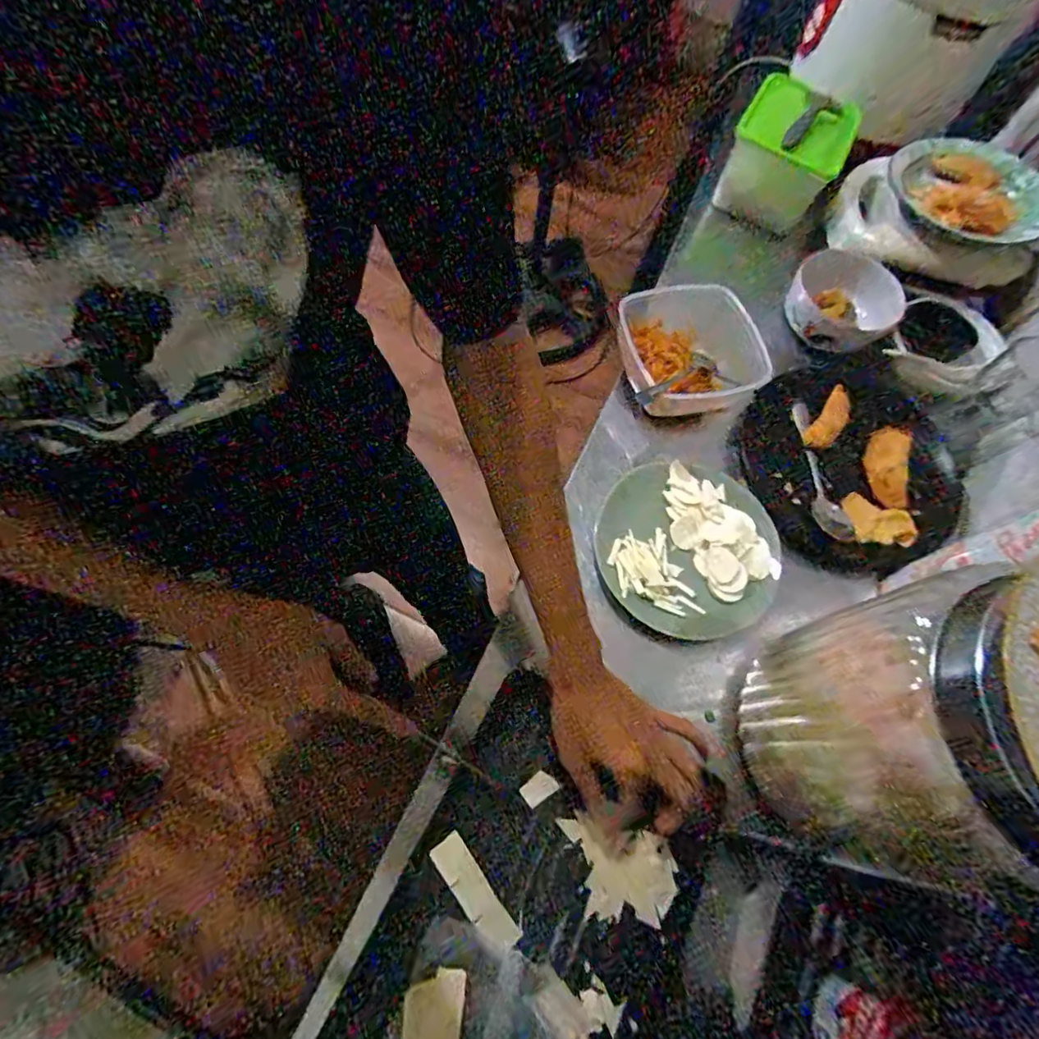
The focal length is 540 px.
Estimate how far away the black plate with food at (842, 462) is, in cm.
66.8
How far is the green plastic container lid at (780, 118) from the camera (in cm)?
79.9
